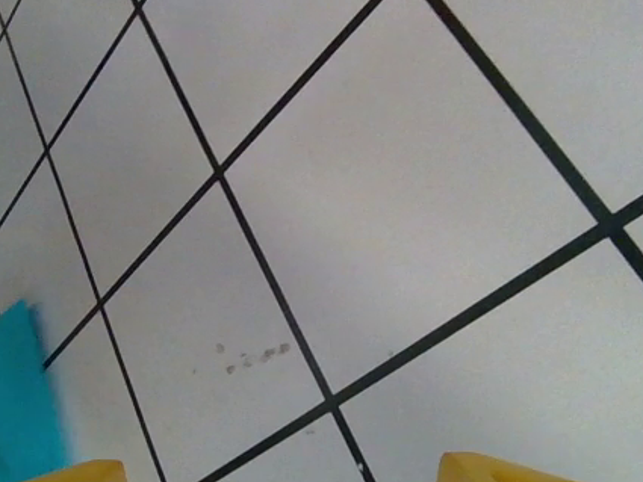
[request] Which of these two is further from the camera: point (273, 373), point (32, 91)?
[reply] point (32, 91)
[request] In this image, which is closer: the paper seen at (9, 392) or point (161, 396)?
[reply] point (161, 396)
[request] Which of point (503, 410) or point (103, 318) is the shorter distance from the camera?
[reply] point (503, 410)
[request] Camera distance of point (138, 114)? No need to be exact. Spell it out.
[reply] eleven inches
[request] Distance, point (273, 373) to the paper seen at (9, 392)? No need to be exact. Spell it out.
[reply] eight inches
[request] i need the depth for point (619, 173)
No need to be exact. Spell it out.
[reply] six inches
